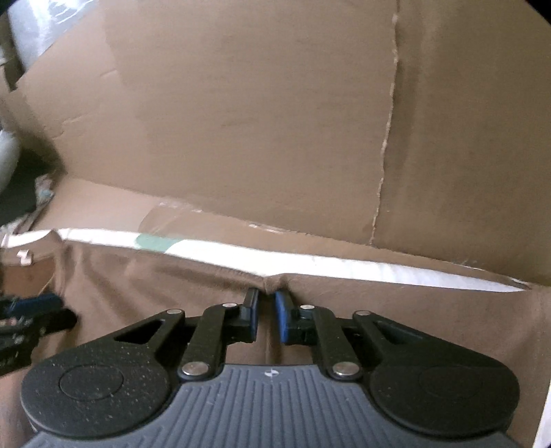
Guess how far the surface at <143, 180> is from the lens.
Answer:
250 millimetres, roughly.
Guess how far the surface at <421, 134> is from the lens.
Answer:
94 millimetres, roughly.
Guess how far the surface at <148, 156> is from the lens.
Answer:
215 millimetres, roughly.
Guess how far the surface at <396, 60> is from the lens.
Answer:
74 millimetres, roughly.
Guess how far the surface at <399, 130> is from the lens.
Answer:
99 millimetres, roughly.
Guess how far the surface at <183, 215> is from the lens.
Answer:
235 millimetres, roughly.
